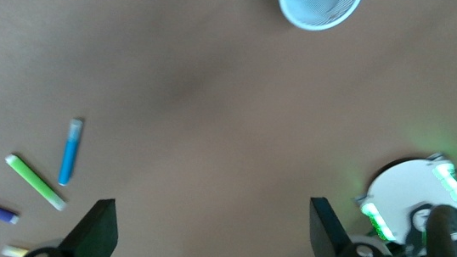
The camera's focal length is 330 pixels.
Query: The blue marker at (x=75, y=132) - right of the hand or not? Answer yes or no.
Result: no
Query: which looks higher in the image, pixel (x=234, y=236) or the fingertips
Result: the fingertips
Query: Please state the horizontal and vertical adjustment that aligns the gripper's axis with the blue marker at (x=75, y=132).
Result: 22.7 cm left and 5.2 cm down
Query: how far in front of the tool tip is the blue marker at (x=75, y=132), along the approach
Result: about 32.7 cm
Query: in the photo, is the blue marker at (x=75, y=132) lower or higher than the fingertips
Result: higher
